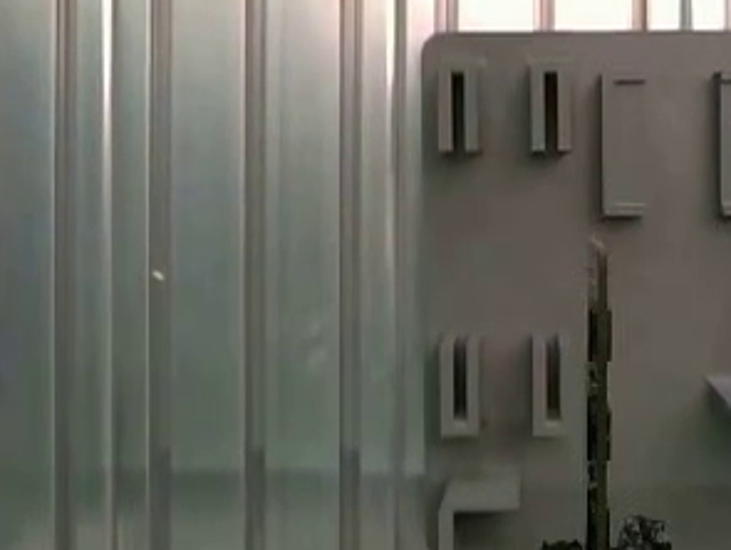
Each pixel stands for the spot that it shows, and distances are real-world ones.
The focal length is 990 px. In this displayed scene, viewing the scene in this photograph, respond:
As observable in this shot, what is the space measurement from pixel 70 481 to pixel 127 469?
2.5 centimetres

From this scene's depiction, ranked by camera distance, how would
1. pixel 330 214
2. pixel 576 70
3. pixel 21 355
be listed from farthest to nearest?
1. pixel 21 355
2. pixel 330 214
3. pixel 576 70

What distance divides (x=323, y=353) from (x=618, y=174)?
0.465 feet

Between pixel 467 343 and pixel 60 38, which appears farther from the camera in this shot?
pixel 60 38

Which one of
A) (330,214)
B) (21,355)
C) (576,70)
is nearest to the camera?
(576,70)

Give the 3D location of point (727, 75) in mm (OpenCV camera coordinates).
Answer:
(142, -78, 366)

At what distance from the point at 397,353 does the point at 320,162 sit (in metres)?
0.09

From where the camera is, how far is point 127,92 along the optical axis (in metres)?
0.42

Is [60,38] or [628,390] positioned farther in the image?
[60,38]

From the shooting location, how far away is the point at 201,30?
0.41 meters

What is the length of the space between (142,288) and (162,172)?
1.93 inches

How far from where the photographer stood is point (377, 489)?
1.385ft

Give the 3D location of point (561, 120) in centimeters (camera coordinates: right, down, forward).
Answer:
(7.5, -5.9, 36.9)

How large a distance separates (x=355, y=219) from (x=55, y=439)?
156 millimetres

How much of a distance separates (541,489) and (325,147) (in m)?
0.17

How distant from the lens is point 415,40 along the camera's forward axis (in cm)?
40.0

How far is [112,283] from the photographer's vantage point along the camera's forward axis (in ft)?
1.41

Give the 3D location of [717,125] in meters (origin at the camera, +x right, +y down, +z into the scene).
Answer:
(0.141, -0.060, 0.376)

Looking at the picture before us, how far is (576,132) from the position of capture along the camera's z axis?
387 millimetres

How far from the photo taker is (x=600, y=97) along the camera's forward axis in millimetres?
383

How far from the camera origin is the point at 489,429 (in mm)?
405

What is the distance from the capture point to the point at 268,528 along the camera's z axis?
431mm
